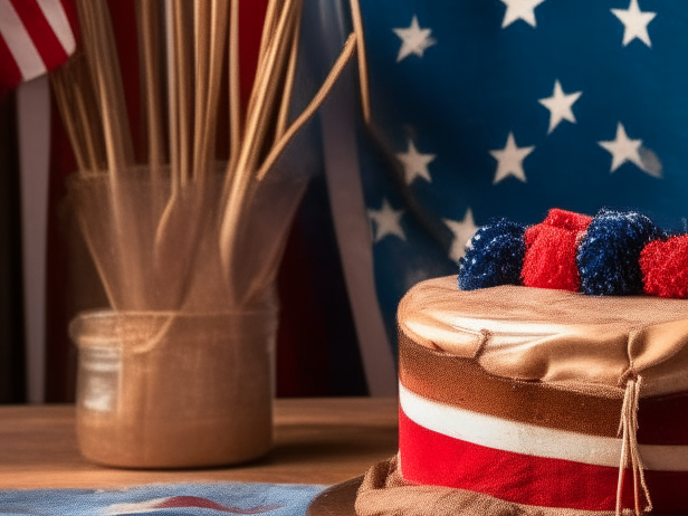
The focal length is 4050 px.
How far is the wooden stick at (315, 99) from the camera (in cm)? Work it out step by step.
Opposite edges: (357, 38), (259, 180)
Real span ≈ 8.3 cm
Apparent span = √((357 − 259)² + (180 − 38)²) = 173 px
Distance = focal length × real span ÷ apparent span = 4050 × 8.3 ÷ 173 = 194.3 cm
